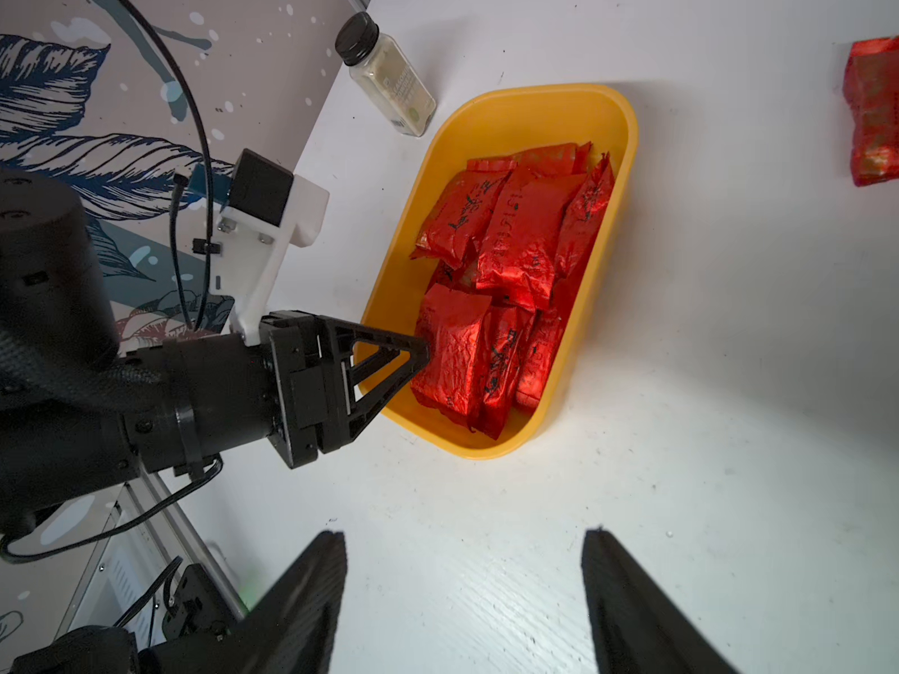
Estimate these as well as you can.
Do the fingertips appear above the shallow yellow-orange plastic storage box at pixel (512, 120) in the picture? no
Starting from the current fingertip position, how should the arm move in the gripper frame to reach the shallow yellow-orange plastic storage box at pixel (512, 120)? right 3.9 centimetres, then up 9.5 centimetres, then forward 27.3 centimetres
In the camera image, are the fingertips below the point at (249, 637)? no
